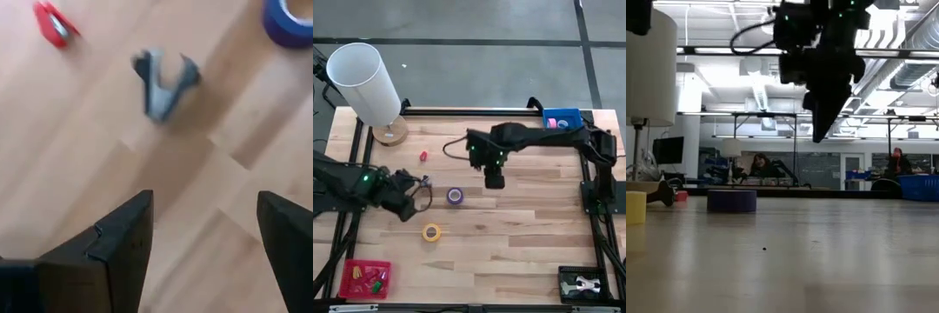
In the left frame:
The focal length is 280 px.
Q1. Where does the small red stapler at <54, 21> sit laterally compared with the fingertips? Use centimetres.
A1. left by 11.9 cm

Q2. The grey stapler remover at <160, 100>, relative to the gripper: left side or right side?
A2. left

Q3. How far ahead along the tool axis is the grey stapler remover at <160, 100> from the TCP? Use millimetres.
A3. approximately 133 mm

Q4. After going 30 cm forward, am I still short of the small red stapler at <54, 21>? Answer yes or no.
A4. no

